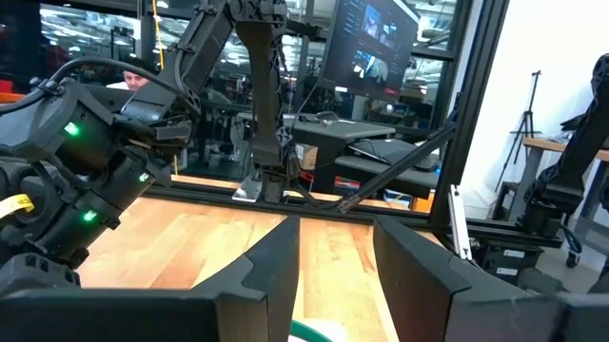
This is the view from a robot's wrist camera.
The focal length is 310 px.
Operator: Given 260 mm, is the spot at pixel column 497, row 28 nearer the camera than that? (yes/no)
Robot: No.
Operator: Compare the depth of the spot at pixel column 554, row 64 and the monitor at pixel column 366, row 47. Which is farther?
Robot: The spot at pixel column 554, row 64.
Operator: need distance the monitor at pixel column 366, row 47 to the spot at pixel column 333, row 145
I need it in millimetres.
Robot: 361 mm.
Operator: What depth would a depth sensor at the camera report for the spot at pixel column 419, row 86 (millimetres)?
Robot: 3847 mm.
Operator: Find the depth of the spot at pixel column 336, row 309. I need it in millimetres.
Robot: 378 mm.
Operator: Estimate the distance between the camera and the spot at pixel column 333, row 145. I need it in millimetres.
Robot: 1000 mm.
